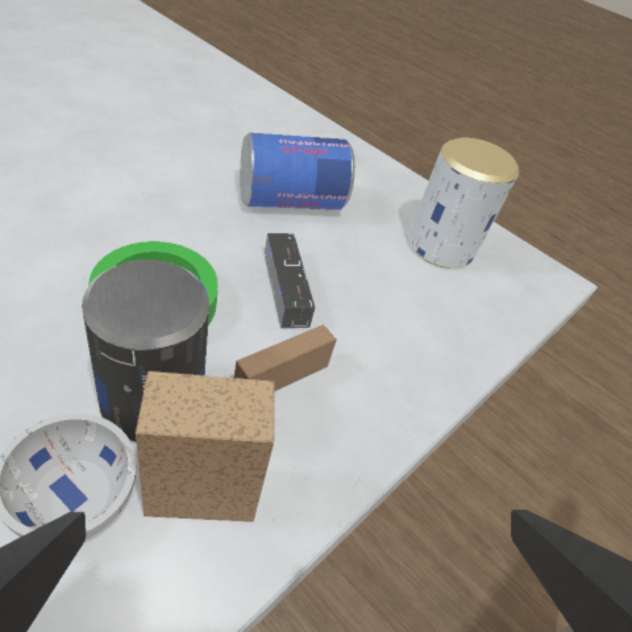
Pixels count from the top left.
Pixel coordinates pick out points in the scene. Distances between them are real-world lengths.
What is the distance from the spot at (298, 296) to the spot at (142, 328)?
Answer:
18 cm
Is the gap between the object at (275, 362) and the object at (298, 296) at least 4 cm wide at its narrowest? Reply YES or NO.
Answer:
NO
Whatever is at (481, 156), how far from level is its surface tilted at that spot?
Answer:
0°
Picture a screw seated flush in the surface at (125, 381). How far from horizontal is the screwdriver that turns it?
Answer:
0°
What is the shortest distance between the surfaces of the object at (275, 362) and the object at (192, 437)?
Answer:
5 cm
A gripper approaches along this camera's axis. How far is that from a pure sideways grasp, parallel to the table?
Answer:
45°
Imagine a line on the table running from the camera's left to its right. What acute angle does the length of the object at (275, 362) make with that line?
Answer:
36°
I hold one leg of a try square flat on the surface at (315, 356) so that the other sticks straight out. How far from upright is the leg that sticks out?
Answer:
89°
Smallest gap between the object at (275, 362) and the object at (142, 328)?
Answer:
2 cm
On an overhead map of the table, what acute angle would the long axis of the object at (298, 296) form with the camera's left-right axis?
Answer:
78°
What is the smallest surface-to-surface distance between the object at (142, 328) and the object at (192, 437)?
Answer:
1 cm
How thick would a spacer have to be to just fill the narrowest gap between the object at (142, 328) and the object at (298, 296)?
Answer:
9 cm
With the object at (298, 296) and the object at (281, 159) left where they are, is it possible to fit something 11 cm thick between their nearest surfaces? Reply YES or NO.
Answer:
NO
